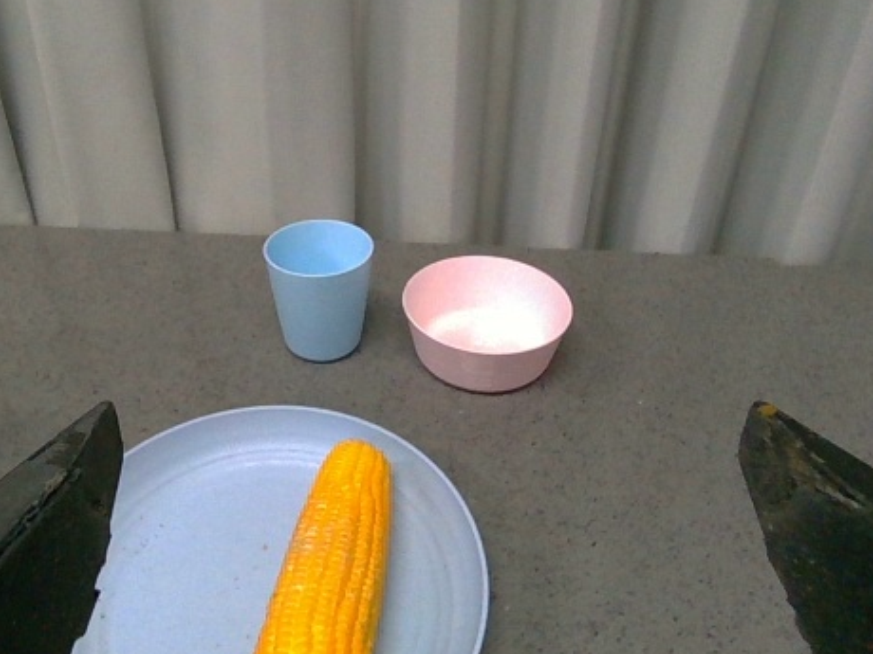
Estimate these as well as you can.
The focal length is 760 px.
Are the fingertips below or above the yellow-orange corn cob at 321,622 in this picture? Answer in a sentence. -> The fingertips appear above the yellow-orange corn cob at 321,622 in the picture.
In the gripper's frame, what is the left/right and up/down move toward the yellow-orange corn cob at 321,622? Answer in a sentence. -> To center the yellow-orange corn cob at 321,622 on the tool axis, the gripper moves 2.2 centimetres to the left and 22.4 centimetres down.
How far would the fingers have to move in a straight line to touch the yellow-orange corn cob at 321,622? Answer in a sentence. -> The yellow-orange corn cob at 321,622 lies roughly 25.5 centimetres from the fingertips.
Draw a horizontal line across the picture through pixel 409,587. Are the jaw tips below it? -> No.
